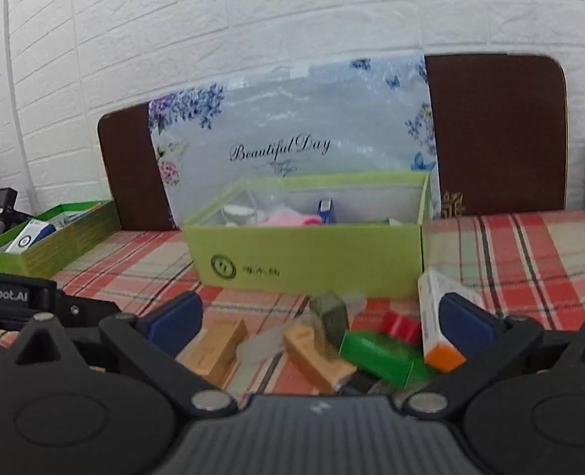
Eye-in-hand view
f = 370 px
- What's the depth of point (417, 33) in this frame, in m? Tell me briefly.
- Approximately 0.449m.
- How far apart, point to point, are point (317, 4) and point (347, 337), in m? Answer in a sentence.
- My estimate is 0.470m.
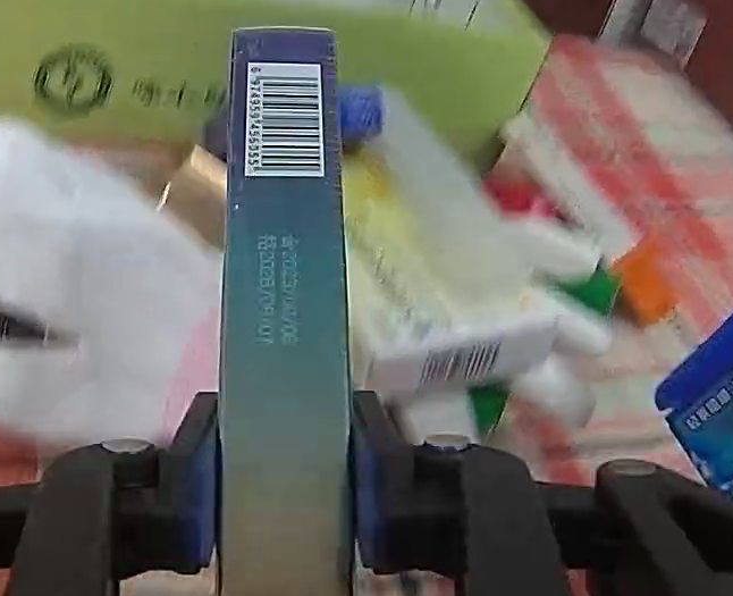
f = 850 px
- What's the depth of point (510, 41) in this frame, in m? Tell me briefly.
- Approximately 0.404m.
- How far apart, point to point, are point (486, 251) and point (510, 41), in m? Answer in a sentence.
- My estimate is 0.176m.
